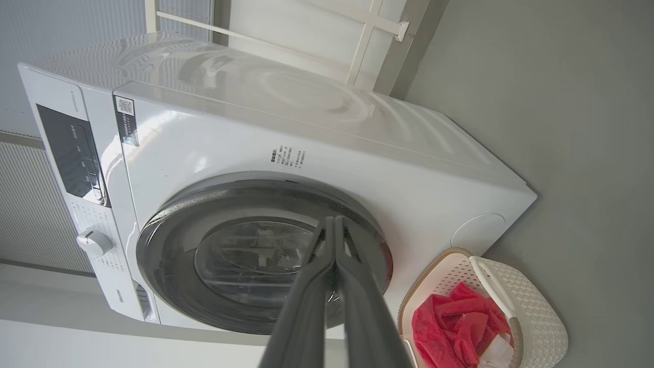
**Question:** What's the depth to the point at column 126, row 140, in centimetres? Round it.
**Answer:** 34 cm

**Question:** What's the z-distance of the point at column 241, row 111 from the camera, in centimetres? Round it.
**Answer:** 36 cm

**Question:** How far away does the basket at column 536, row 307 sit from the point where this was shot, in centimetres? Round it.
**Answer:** 38 cm

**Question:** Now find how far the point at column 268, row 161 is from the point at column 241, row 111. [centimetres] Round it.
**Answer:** 8 cm

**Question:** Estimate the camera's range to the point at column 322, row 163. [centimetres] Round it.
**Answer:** 38 cm

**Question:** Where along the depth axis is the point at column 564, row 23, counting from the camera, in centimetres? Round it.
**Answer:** 47 cm

